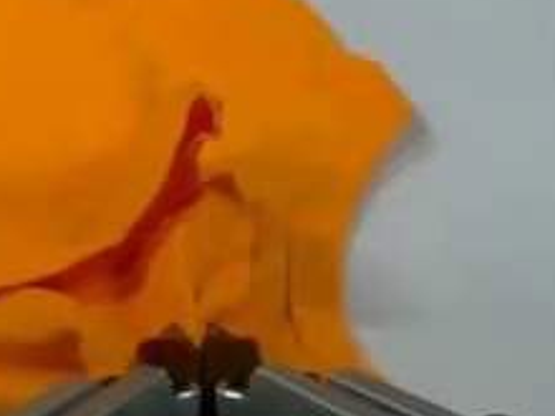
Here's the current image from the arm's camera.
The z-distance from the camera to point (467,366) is 26.4 centimeters.
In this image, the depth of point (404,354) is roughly 26.6 centimeters.
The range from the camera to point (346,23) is 44.9 centimeters.
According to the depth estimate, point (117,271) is 26.8 centimeters from the camera.
